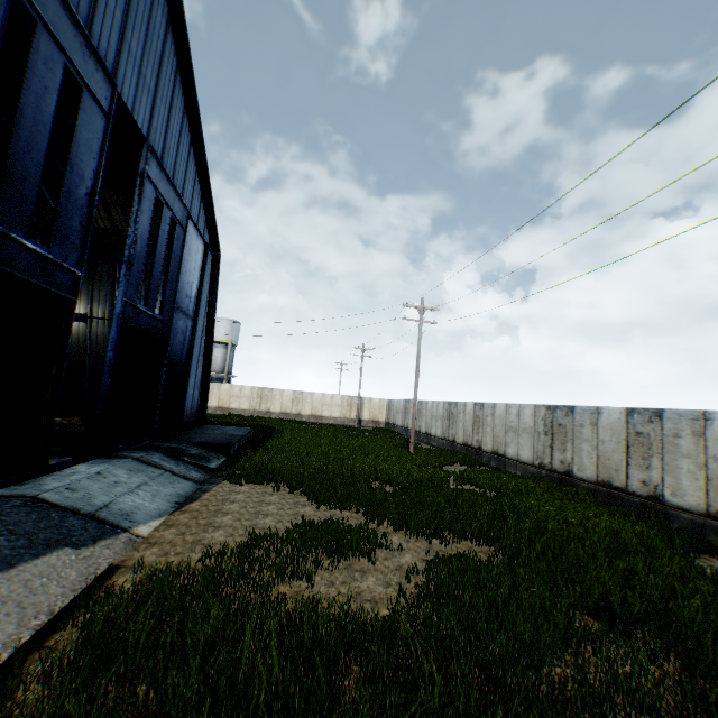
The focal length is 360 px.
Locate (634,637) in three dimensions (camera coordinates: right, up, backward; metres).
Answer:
(3.91, -3.96, -5.10)

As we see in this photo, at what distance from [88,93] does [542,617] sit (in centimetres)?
1447

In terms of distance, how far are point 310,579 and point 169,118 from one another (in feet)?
54.9

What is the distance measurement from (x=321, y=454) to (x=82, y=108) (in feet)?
50.8

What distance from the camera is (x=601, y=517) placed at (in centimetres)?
996

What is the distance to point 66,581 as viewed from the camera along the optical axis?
5.07 meters

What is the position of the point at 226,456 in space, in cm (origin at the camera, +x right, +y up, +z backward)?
(-582, -425, -1573)

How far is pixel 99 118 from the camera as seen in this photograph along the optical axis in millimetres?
9461

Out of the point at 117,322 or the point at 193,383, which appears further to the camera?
the point at 193,383

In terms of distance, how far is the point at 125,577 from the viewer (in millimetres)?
5758

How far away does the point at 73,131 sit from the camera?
28.1ft

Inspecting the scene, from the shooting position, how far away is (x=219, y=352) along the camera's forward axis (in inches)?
1927

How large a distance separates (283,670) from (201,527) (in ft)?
17.8

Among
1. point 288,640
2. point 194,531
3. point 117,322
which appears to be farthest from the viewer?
point 117,322

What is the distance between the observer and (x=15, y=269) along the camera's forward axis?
7.31 m

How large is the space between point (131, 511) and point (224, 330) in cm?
4354

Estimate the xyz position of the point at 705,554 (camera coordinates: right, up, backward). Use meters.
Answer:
(9.08, -5.13, -9.41)

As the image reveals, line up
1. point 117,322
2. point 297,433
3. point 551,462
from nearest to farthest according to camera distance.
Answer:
1. point 117,322
2. point 551,462
3. point 297,433

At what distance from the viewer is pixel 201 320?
70.3 ft

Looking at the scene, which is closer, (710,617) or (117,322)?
(710,617)

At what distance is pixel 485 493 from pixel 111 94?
1729 centimetres

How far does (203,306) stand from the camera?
70.7 feet
